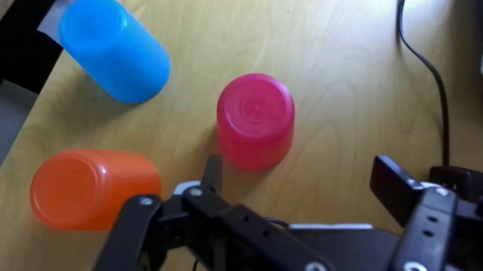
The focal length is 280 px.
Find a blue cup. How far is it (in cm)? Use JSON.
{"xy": [117, 52], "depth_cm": 22.4}
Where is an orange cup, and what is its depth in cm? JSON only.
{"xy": [94, 190], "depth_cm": 18.9}
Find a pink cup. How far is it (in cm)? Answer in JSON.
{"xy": [256, 121], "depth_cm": 19.4}
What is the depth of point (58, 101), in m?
0.29
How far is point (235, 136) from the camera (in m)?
0.20
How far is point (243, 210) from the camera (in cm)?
9.6
